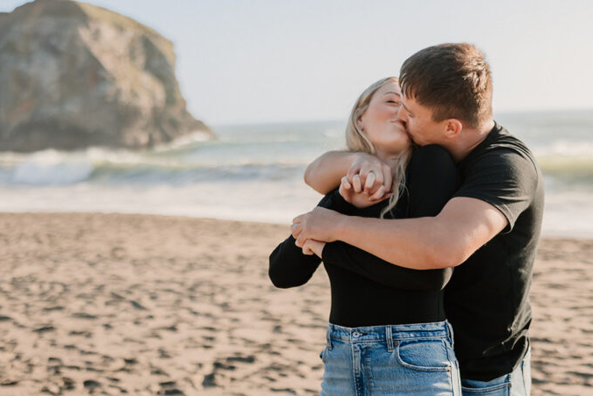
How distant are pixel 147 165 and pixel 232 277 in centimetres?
1738

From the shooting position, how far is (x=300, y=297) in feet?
24.2

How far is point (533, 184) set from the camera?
1679 millimetres

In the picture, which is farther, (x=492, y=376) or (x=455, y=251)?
(x=492, y=376)

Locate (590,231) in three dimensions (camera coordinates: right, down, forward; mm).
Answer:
(5334, 603, 11967)

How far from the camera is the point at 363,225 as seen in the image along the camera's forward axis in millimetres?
1573

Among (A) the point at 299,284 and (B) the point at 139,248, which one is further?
(B) the point at 139,248

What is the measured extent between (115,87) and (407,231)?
1853 inches

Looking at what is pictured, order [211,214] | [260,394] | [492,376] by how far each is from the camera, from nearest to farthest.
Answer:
1. [492,376]
2. [260,394]
3. [211,214]

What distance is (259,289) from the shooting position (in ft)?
25.6

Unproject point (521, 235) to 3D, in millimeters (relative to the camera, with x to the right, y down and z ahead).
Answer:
(592, 99, 1747)

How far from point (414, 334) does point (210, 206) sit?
55.8ft

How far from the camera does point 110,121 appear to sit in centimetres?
4536

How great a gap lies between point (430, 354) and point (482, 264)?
0.30m

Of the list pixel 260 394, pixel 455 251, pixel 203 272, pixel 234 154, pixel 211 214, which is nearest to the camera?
pixel 455 251

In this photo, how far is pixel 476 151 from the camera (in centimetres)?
168

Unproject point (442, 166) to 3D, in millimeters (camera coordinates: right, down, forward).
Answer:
(352, -76, 1616)

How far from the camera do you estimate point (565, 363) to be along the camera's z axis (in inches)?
197

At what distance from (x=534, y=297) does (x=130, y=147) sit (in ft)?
138

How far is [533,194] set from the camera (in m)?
1.70

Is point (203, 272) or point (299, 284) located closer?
point (299, 284)

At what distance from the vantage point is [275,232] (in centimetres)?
1282

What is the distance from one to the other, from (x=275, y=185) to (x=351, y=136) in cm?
1901
